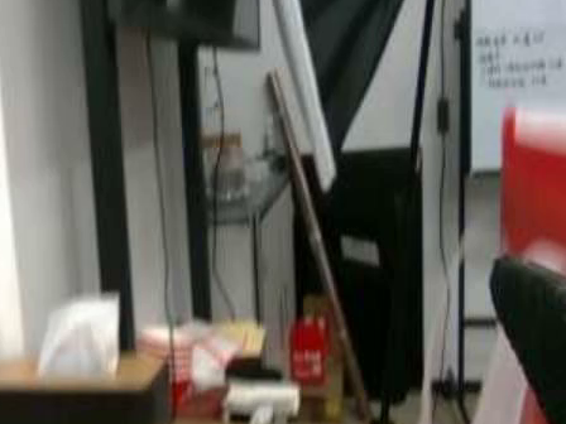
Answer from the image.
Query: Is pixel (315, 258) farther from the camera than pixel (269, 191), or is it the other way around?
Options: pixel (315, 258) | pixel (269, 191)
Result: pixel (315, 258)
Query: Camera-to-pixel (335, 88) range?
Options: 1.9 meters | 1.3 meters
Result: 1.3 meters
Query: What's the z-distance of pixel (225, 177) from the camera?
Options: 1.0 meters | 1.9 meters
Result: 1.9 meters
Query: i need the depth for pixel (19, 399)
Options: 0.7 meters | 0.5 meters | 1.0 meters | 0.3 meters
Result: 0.7 meters
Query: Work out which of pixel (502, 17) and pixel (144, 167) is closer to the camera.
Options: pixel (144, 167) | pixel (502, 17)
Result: pixel (144, 167)
